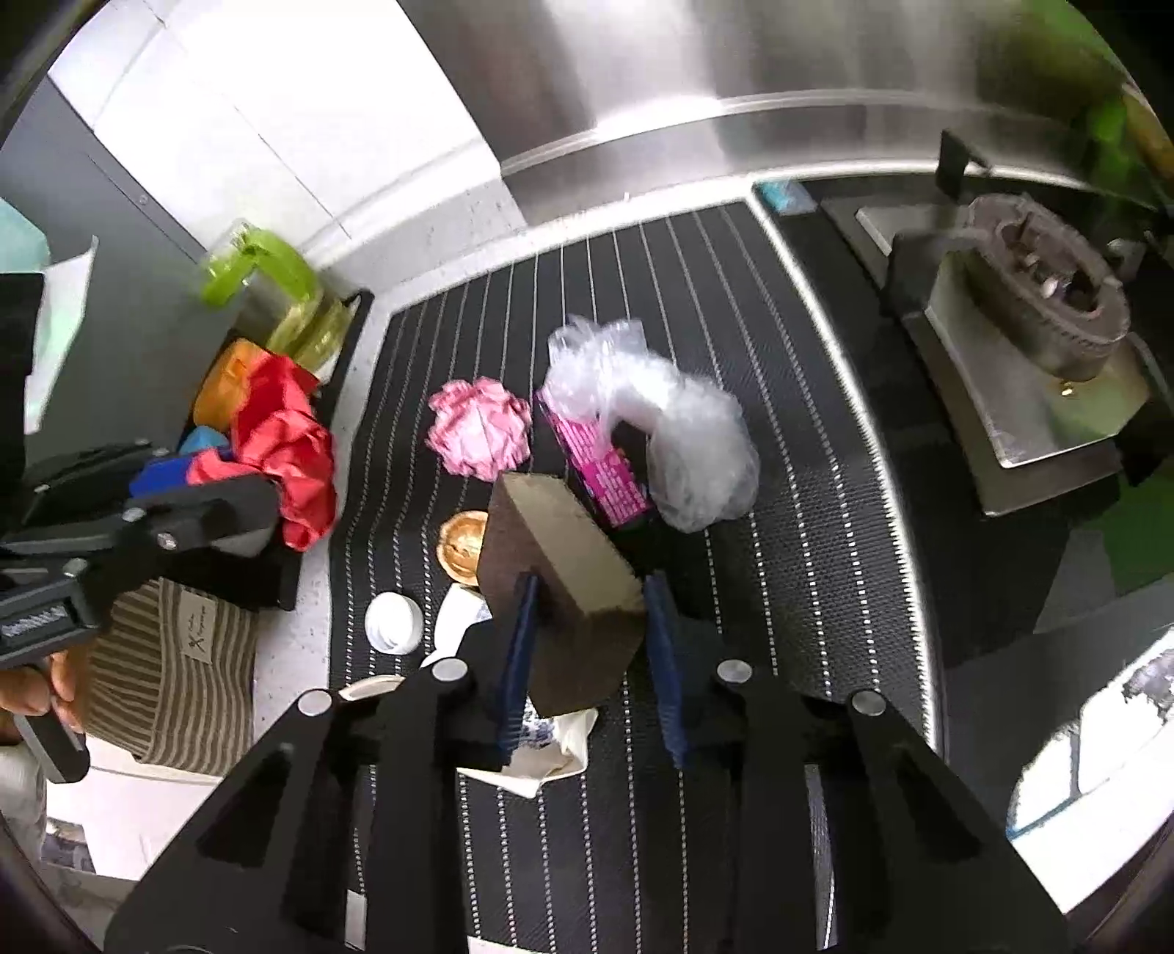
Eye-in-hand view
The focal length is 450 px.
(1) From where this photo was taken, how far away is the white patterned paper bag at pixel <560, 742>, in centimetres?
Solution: 14.3
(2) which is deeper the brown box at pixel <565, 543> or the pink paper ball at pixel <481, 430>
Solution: pink paper ball
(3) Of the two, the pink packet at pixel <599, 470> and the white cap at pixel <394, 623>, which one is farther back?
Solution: white cap
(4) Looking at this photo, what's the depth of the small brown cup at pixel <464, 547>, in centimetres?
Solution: 20.3
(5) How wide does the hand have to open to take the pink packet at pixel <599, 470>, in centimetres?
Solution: 1.8
